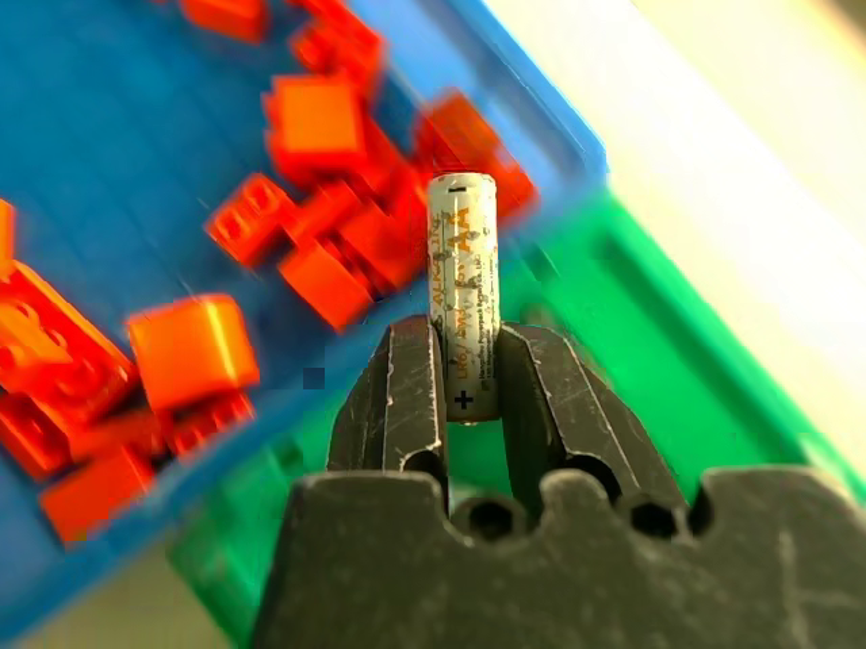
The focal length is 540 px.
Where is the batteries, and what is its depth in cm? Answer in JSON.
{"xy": [462, 277], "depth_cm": 10.4}
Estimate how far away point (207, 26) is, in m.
0.23
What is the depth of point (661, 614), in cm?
4.5
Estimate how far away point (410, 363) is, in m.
0.08
